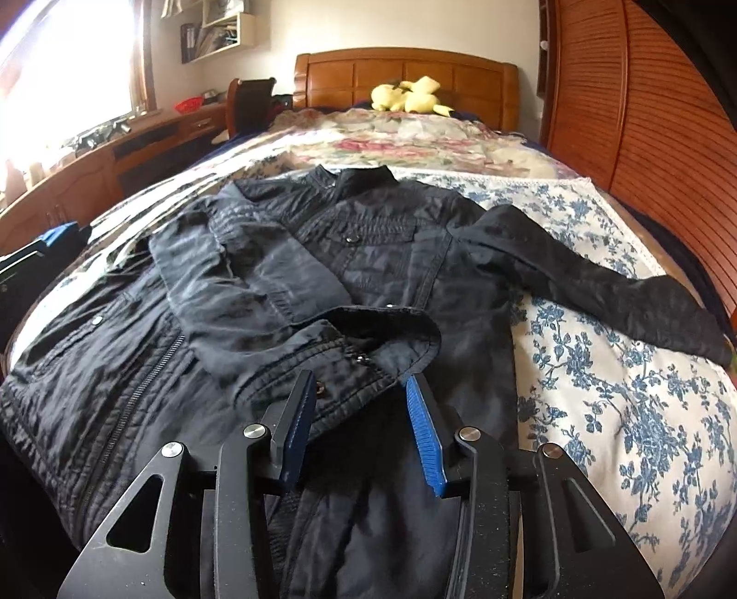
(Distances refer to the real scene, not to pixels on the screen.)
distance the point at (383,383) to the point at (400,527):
81 mm
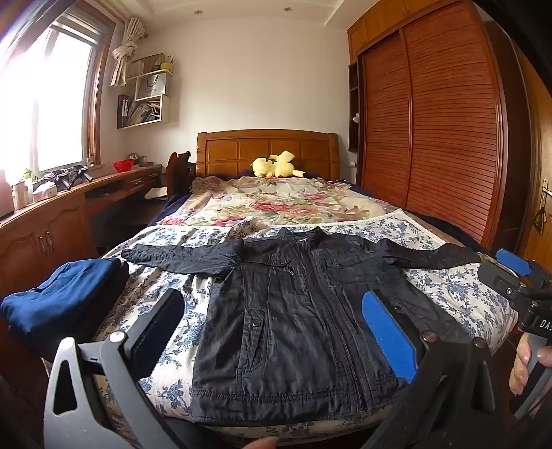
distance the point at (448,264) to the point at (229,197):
1322 mm
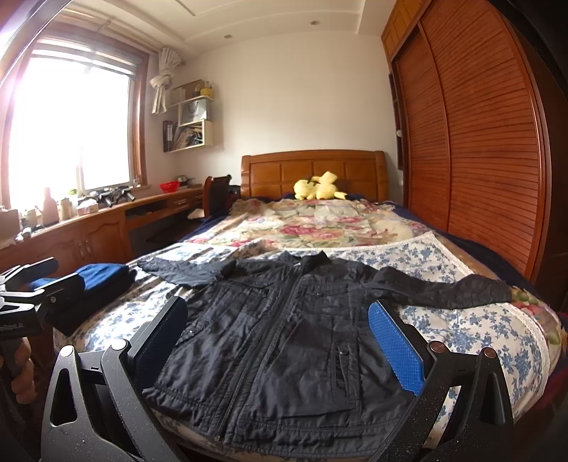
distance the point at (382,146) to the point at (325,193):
841 mm
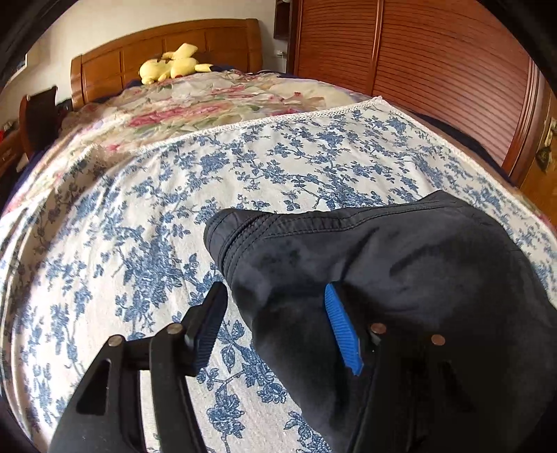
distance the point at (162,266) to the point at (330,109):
535 mm
